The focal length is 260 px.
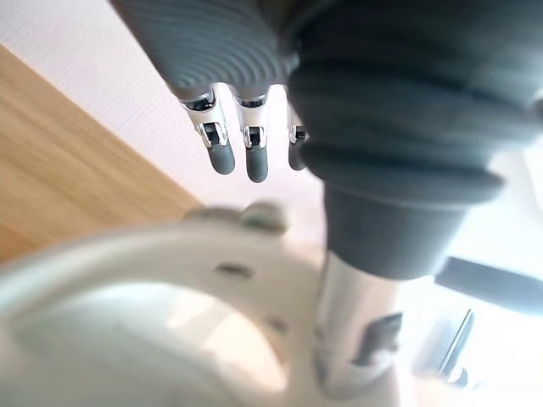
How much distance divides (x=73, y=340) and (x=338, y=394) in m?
0.118

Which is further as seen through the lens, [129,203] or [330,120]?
[129,203]

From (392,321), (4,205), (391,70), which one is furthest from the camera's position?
(4,205)

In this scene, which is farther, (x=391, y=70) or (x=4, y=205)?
(x=4, y=205)

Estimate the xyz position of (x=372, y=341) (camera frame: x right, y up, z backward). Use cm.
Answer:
(2.4, -3.4, -6.8)

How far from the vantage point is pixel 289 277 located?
127 millimetres

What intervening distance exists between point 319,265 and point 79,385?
0.120 metres

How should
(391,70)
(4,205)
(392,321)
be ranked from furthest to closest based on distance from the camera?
(4,205)
(392,321)
(391,70)

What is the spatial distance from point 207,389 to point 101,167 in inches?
4.36

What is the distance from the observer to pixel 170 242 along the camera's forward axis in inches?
4.80

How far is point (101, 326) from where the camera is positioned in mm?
121

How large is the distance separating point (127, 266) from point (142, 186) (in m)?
0.038

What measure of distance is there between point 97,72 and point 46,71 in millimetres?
21

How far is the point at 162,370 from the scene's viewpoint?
0.126 meters

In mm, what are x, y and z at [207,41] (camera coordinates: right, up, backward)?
(-18, 42, -64)

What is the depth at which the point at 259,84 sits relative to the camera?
0.273 ft

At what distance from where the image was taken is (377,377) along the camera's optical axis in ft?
0.241

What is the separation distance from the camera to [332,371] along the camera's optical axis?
0.277 feet

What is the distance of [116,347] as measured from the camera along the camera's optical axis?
12.2 centimetres

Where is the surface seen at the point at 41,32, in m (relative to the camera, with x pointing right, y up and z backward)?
(-0.108, 0.081, -0.114)

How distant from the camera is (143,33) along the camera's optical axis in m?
0.061

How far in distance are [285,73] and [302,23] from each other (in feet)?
0.068

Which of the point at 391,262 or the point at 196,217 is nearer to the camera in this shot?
the point at 391,262
